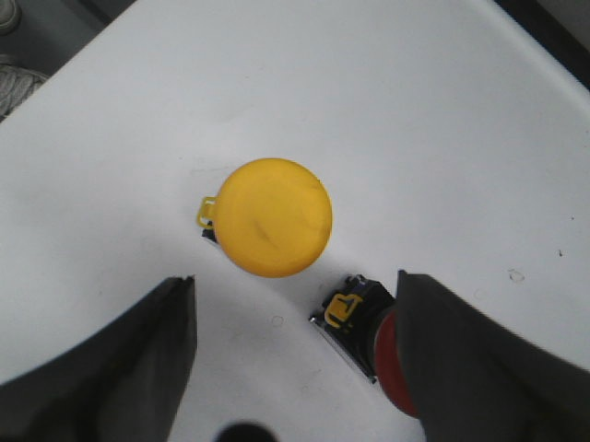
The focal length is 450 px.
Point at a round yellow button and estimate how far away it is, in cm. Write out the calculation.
Location: (273, 209)
Edges: (272, 158), (272, 276)
Apparent size = 276 − 158 = 118 px
Actual size ≈ 3.8 cm
Distance from the camera = focal length × actual size ÷ apparent size = 450 × 3.8 ÷ 118 = 14.5 cm
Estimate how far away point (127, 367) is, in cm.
7.7
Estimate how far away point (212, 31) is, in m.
0.23
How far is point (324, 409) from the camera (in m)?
0.21
